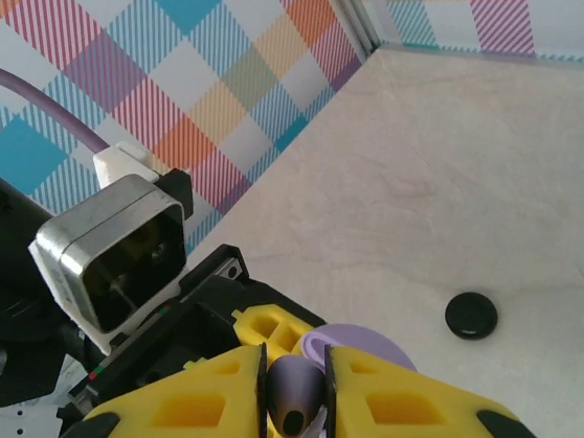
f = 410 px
> distance from camera to the spot at pixel (342, 220)? Roughly is fine.
About 23 inches.
> Work out how far the spot at pixel (558, 111) is from the spot at pixel (45, 268). Roughly is fine.
About 23 inches.
> The spot at pixel (558, 111) — depth? Roughly is fine.
About 20 inches.
> I want to know how far the spot at pixel (398, 49) is from the spot at pixel (342, 220). Roughly is fine.
About 15 inches.
> Give the depth of the spot at pixel (350, 391) relative to the camera. Roughly is fine.
About 3 inches.
> I'm wondering how far the spot at pixel (451, 264) is from the spot at pixel (350, 391). Roughly is fine.
About 17 inches.
> distance camera the spot at pixel (45, 268)
Roughly is fine.
About 5 inches.
> Identify whichever of the spot at pixel (398, 49) and the spot at pixel (451, 264) lies farther from the camera.
The spot at pixel (398, 49).
